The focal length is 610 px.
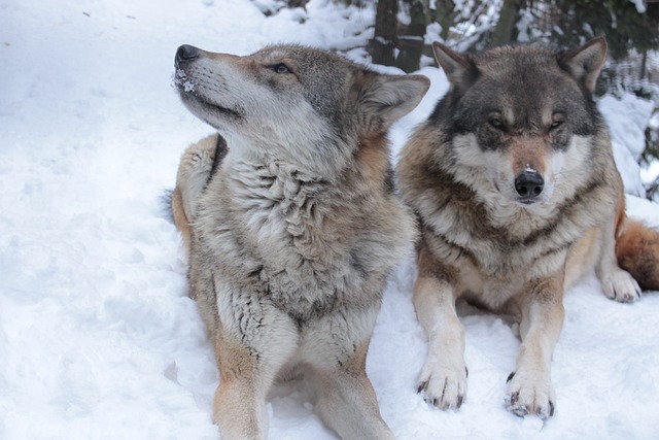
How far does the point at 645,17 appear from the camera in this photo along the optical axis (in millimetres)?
7141

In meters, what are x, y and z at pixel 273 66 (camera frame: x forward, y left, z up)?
(3.19, 0.29, 0.80)

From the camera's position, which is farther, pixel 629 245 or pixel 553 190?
pixel 629 245

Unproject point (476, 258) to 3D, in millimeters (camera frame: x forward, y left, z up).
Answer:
(4004, -964, -250)

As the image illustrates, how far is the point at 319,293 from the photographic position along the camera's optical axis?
3027mm

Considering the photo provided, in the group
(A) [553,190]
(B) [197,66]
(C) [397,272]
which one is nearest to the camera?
(B) [197,66]

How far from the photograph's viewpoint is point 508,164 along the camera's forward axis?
11.5 feet

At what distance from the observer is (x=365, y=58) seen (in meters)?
8.59

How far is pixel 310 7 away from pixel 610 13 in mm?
5165

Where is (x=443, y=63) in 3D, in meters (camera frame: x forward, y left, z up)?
(4.07, -0.76, 1.05)

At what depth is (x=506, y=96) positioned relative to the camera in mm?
3738

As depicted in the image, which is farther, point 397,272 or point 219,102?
point 397,272

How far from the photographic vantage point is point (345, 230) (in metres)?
3.02

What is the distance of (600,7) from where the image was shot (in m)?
7.23

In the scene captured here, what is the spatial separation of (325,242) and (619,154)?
5807mm

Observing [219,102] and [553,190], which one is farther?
[553,190]

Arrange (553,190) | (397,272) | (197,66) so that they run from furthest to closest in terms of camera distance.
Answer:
(397,272) > (553,190) > (197,66)

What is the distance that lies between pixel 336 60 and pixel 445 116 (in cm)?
108

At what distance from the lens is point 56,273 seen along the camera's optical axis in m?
3.46

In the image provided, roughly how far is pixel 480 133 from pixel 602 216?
1190 millimetres

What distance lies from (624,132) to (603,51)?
14.5 feet

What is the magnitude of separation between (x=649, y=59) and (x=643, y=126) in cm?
87

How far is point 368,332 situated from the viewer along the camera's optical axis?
10.4 feet
